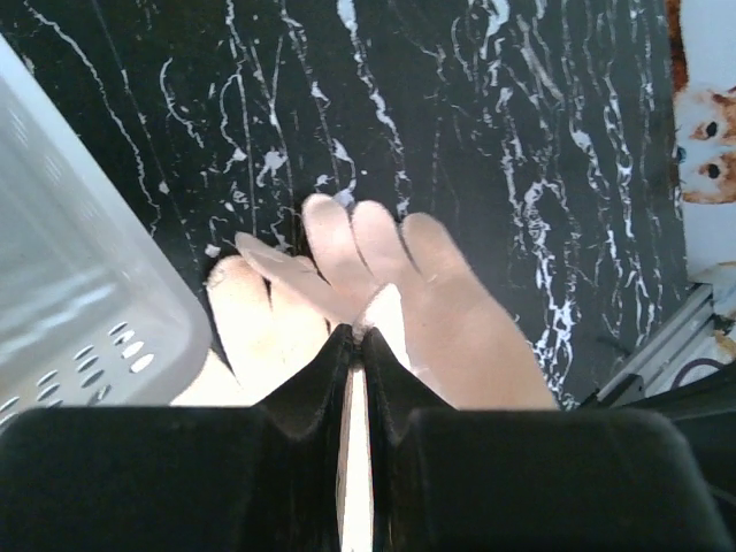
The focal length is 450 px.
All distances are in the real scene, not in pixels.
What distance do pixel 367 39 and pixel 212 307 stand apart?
174 millimetres

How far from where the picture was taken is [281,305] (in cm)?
23.7

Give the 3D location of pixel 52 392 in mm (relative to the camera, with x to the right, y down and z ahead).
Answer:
(-108, 39, 156)

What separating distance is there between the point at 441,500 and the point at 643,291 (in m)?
0.526

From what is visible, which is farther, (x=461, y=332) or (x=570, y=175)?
(x=570, y=175)

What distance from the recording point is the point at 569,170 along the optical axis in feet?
1.234

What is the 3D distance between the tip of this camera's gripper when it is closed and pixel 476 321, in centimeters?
9.5

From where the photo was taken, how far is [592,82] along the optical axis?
38.4cm

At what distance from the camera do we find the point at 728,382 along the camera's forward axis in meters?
0.166

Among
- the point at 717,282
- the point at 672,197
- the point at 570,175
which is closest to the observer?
the point at 570,175

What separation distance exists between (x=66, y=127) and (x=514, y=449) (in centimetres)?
13.0

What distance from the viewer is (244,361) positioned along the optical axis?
0.228 metres

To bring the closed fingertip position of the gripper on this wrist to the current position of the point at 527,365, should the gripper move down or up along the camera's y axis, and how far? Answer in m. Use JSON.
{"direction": "down", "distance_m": 0.020}

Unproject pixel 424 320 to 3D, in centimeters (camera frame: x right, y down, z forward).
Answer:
(3.3, 2.0, 22.6)

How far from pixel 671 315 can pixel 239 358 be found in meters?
0.504

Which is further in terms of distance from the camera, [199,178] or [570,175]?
[570,175]

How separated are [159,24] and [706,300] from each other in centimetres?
65.8

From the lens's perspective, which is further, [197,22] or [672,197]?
[672,197]

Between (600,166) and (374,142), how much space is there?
9.86 inches

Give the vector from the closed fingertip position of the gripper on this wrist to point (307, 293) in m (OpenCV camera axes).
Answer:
(-0.025, -0.012, 0.076)

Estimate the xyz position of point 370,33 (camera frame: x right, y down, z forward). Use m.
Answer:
(0.007, -0.142, 0.258)

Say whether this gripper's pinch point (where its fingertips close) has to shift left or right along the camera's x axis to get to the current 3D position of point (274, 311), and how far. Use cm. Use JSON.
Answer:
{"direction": "left", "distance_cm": 4.3}

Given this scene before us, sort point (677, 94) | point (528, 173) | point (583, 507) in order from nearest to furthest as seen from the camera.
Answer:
point (583, 507)
point (528, 173)
point (677, 94)

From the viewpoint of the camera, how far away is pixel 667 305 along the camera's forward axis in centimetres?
50.4

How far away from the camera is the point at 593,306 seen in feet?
1.367

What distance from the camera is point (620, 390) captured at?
45.2 centimetres

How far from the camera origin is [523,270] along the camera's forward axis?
1.164 ft
